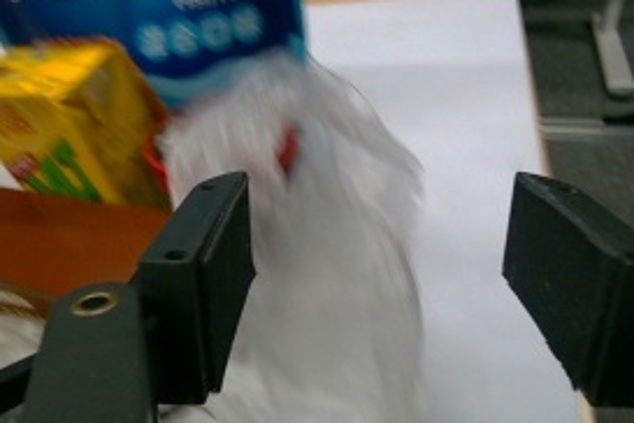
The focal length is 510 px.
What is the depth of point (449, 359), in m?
0.201
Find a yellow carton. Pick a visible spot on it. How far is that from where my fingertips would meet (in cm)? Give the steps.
Where the fingertips would meet: at (375, 219), depth ≈ 11.2 cm
Yellow carton: at (63, 122), depth ≈ 20.3 cm
Ahead = object depth - fingertip depth = 20.3 - 11.2 = 9.1 cm
Right of the fingertips ≈ -11.9 cm
Down from the fingertips ≈ -3.4 cm
Distance = √(ahead² + right² + down²) = √(9.1² + (-11.9)² + (-3.4)²) = 15.4 cm
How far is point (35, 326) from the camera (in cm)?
21.0
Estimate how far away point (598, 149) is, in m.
1.247
